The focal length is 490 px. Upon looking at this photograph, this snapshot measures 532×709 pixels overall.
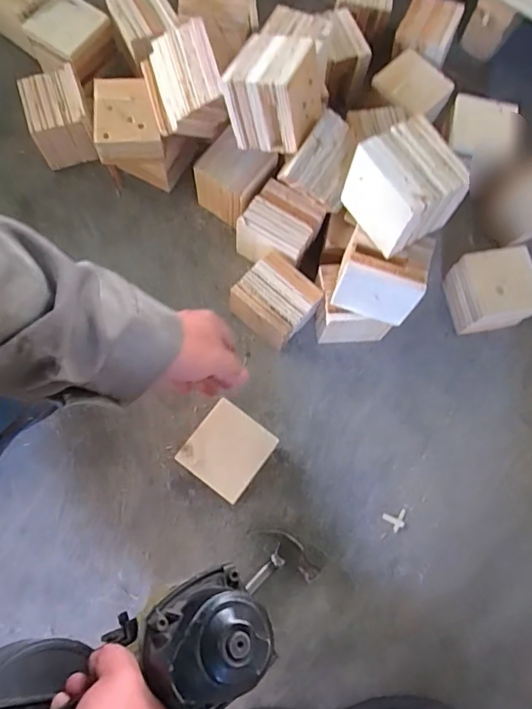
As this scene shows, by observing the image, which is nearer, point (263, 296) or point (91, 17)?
point (263, 296)

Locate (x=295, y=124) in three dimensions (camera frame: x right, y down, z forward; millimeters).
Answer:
(36, -282, 604)

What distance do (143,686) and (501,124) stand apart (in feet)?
2.764

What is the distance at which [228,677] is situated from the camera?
1.204 ft

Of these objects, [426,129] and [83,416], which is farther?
[83,416]

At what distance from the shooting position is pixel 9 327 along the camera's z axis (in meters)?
0.312

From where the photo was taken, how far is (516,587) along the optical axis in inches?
25.01

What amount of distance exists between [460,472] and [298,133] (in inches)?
19.40

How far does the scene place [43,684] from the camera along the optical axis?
0.447 metres

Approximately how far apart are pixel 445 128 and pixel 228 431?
597 millimetres

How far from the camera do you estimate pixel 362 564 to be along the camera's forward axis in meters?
0.630

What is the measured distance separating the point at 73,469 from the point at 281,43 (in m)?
0.586

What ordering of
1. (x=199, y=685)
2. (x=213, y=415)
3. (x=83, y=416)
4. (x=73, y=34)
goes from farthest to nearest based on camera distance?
(x=73, y=34)
(x=83, y=416)
(x=213, y=415)
(x=199, y=685)

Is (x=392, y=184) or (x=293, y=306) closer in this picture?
(x=392, y=184)

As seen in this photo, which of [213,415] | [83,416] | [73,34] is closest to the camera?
[213,415]

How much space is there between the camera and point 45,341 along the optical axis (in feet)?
1.073

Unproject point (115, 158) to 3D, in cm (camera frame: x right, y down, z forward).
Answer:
(-20.2, -26.3, 66.5)

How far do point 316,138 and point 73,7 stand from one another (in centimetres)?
49.0

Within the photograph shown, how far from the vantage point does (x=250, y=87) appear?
568 mm

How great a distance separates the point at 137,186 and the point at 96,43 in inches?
9.70

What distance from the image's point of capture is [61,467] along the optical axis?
25.04 inches

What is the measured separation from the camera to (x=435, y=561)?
634 millimetres

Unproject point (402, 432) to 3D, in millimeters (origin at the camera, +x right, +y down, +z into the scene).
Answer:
(187, 107, 678)
